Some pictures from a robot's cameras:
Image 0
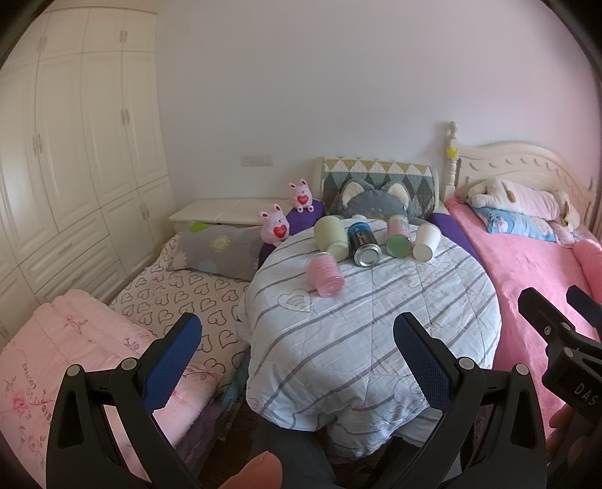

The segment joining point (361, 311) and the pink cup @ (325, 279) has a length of 9.0 cm.
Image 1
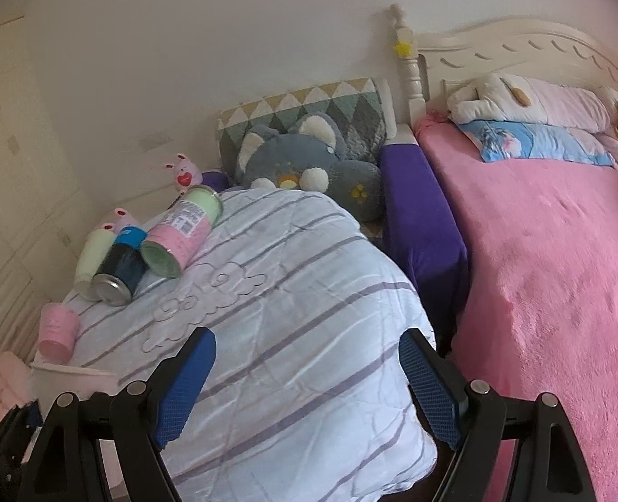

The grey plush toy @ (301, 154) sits 87.5 cm from the camera.
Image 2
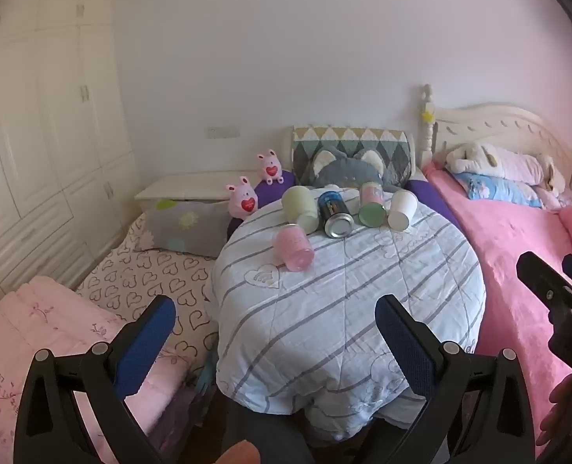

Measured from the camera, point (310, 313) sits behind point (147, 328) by 27.5 cm.
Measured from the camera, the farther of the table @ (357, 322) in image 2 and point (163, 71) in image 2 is point (163, 71) in image 2.
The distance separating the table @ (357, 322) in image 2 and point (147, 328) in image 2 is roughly 31.6 cm.
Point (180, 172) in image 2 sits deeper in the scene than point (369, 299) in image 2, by 143.9 cm.
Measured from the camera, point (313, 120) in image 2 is 136.9 cm away.
